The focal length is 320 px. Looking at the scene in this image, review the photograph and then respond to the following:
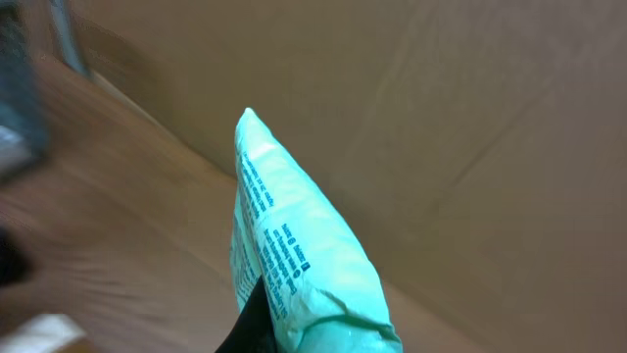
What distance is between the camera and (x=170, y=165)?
0.573 m

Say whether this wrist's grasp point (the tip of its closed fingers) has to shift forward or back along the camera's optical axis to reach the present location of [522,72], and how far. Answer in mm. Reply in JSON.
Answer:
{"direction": "forward", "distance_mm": 193}

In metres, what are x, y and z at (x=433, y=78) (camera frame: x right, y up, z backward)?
(0.128, 0.100, -0.331)

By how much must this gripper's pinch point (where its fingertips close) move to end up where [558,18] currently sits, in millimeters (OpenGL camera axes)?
(202, 162, -162)

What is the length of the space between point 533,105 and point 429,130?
100 mm

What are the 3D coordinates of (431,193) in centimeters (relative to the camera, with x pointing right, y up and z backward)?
(15.4, -2.4, -40.5)

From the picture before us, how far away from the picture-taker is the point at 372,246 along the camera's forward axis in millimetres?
511

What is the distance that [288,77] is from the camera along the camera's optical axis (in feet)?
1.386

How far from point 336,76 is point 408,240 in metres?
0.256

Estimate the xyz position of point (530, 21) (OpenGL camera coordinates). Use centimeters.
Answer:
(18.6, 13.0, -26.6)

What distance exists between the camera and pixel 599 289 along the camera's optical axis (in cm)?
36.3

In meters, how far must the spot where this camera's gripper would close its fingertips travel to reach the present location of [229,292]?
0.398

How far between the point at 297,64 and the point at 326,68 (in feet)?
0.137

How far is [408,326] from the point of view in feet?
1.629

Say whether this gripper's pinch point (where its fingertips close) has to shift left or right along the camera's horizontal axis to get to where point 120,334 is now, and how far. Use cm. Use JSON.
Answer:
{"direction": "left", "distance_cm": 23.0}

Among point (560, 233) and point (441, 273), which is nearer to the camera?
point (560, 233)

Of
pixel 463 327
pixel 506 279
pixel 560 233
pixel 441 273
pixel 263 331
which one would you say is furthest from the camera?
pixel 463 327

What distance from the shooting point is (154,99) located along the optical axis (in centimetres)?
60.2

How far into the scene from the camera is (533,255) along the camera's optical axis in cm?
38.1

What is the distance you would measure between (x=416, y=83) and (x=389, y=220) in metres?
0.204

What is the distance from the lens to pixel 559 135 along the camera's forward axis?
30.1 cm

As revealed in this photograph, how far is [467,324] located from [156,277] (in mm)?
474

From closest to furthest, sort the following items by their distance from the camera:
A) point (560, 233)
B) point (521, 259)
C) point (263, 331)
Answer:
point (263, 331) → point (560, 233) → point (521, 259)

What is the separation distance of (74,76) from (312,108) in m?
0.552

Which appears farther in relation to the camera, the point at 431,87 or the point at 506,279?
the point at 506,279

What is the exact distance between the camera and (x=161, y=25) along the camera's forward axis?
492mm
